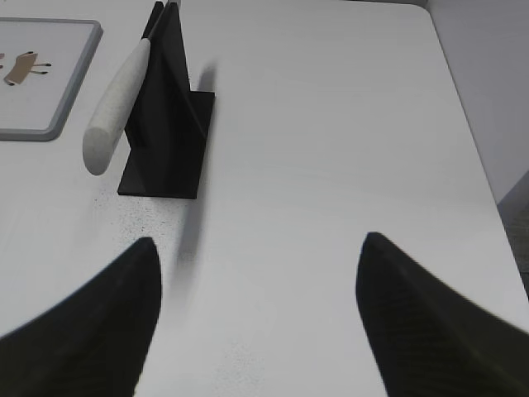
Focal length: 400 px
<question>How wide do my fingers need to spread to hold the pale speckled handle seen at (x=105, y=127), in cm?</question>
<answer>2.1 cm.</answer>
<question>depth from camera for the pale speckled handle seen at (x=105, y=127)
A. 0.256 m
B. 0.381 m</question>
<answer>A</answer>
